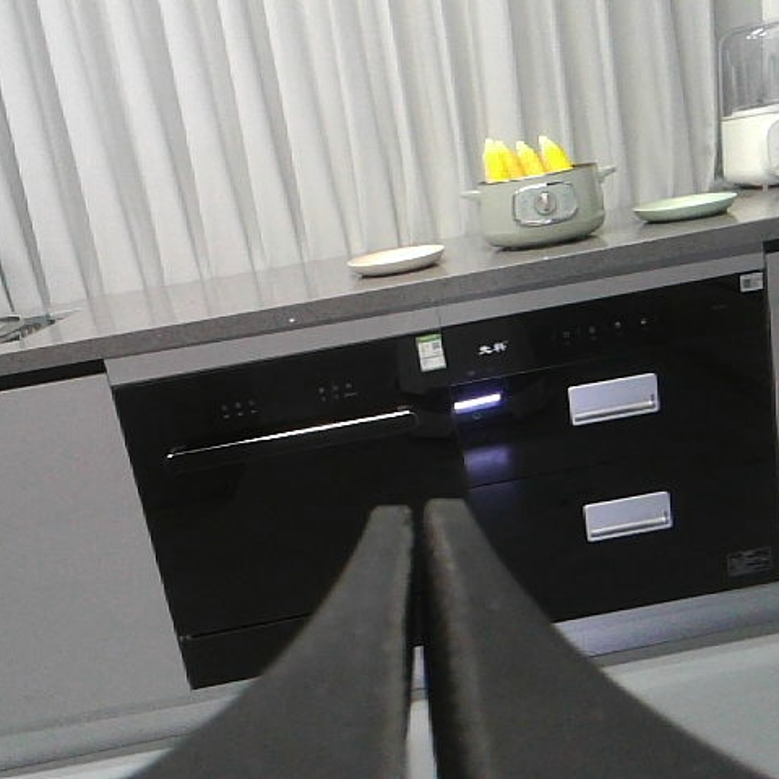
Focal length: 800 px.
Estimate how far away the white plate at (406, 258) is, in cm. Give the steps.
Physical span ≈ 17.1 cm
Opposite edges: (353, 267), (441, 253)
Apparent span = √((441 - 353)² + (267 - 253)²) = 89 px
Distance = focal length · physical span / apparent span = 800 · 17.1 / 89 = 153.7 cm
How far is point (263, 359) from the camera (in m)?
1.42
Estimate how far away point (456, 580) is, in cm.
9.2
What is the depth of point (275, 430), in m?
1.46
